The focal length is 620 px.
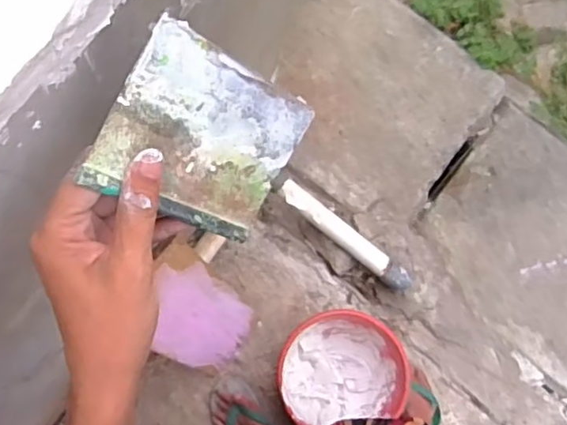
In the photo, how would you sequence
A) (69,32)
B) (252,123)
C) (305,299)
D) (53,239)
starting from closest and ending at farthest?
(69,32) < (53,239) < (252,123) < (305,299)

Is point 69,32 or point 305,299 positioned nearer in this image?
point 69,32

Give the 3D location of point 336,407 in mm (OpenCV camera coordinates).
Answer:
(103, 382, 1236)

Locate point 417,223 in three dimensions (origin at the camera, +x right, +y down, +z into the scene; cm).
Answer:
(30.4, 2.6, 144.9)

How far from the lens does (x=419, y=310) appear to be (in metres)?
1.381

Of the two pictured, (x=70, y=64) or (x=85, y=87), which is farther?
(x=85, y=87)

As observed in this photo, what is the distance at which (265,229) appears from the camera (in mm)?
1320

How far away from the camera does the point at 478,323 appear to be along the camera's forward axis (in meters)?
1.399

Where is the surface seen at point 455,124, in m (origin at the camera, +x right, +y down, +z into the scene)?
(0.386, -0.200, 1.430)

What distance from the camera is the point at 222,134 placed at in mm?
326

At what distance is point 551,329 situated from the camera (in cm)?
143.5

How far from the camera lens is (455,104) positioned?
142.7 centimetres

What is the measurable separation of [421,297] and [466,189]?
27.8 centimetres

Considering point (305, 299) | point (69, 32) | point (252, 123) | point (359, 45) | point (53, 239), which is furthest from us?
point (359, 45)

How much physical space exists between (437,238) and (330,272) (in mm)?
276

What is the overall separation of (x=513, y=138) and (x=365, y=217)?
1.288 feet

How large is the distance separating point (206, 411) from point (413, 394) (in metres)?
0.405

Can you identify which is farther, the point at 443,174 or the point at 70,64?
the point at 443,174

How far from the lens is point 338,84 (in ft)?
4.690

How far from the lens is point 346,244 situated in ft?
4.255

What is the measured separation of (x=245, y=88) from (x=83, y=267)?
4.79 inches

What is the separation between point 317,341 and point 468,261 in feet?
1.353

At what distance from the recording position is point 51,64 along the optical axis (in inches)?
10.16
